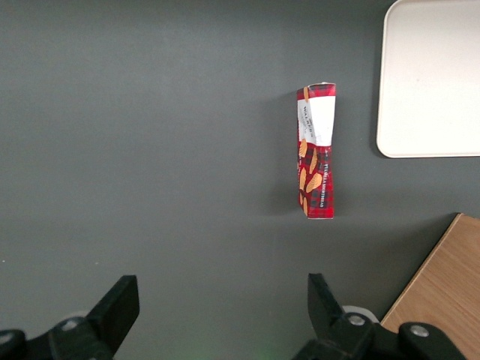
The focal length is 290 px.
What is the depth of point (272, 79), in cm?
52.2
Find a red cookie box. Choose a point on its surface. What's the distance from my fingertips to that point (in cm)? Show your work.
Where the fingertips would meet: at (220, 277), depth ~ 16.3 cm
Red cookie box: at (316, 150), depth ~ 45.6 cm
Forward = object depth - fingertip depth = 45.6 - 16.3 = 29.3 cm
Right of the fingertips ~ 12.9 cm
Down from the fingertips ~ -10.5 cm
Straight-line distance = sqrt(forward**2 + right**2 + down**2) = sqrt(29.3**2 + 12.9**2 + (-10.5)**2) = 33.7 cm
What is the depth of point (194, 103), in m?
0.538
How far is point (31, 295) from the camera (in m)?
0.651
